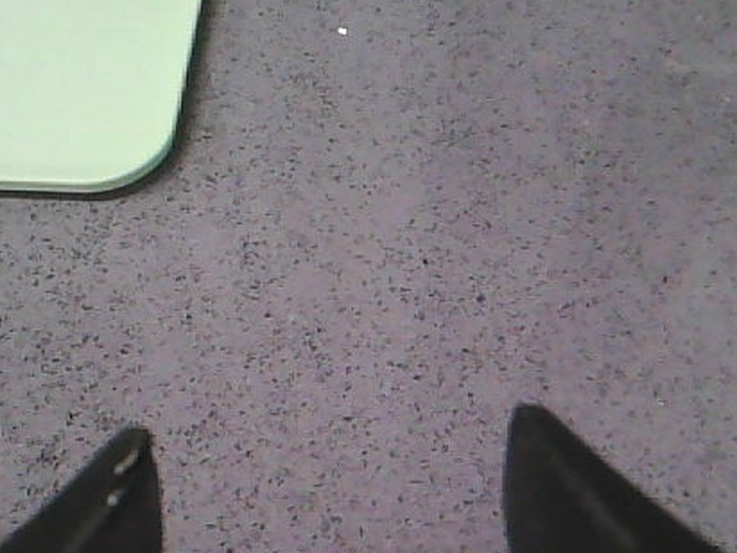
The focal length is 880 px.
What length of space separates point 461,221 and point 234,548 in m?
0.158

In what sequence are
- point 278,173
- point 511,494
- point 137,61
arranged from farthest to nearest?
point 137,61
point 278,173
point 511,494

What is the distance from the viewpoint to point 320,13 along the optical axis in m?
0.438

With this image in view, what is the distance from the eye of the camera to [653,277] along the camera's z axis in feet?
1.159

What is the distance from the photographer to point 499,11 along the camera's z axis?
44.3cm

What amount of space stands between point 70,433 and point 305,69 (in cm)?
20.2

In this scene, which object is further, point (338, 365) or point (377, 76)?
point (377, 76)

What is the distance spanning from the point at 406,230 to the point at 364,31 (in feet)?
0.408

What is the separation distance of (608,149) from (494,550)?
0.187m

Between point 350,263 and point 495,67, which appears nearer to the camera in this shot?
point 350,263

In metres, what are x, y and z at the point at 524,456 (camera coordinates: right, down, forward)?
(0.018, 0.021, 0.105)

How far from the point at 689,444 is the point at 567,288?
0.071 metres

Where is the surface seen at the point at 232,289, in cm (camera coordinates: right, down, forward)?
(-5.3, 0.5, 34.1)

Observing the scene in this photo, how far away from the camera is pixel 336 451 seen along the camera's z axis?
12.02 inches

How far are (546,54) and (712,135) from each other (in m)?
0.084

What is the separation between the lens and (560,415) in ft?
1.042

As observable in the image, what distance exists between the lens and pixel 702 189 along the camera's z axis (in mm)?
381

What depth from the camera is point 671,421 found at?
319 mm

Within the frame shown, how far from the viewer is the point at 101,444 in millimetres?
303

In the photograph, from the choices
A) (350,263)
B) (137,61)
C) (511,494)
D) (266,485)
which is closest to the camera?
(511,494)

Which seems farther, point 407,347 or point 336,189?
point 336,189

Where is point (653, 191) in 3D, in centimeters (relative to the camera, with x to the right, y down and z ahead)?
(12.0, -3.6, 37.9)

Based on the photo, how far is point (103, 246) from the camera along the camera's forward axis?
35.0cm
